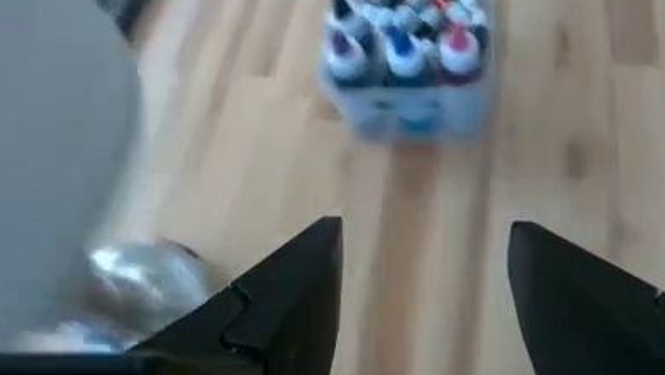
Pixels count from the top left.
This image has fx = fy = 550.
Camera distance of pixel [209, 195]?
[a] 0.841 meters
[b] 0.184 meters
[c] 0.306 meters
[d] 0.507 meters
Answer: [d] 0.507 meters
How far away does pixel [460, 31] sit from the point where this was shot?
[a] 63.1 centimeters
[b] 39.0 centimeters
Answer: [b] 39.0 centimeters
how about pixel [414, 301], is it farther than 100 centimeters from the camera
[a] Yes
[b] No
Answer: [b] No
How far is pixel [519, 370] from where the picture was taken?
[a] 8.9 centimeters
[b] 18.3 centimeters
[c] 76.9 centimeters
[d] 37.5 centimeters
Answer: [d] 37.5 centimeters
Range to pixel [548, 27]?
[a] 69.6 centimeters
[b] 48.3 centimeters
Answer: [b] 48.3 centimeters
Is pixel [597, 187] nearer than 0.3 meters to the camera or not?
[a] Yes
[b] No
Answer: [b] No
